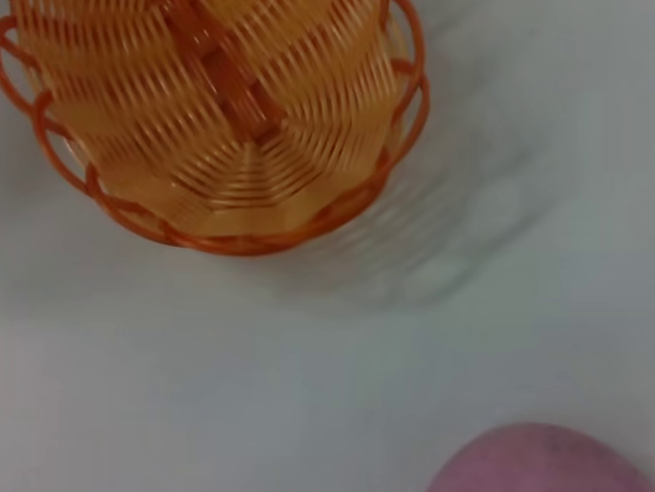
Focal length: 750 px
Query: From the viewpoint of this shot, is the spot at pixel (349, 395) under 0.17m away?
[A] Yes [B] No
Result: B
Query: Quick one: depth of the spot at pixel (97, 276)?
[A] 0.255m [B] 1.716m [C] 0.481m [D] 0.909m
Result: A
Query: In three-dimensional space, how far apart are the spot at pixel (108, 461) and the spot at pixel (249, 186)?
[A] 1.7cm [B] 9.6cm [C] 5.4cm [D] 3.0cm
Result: B
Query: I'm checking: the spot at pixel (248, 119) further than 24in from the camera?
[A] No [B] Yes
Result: A
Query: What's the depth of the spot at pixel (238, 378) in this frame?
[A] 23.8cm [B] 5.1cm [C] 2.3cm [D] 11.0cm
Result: A
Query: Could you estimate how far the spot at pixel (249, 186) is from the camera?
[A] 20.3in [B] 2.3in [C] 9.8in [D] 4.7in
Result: C
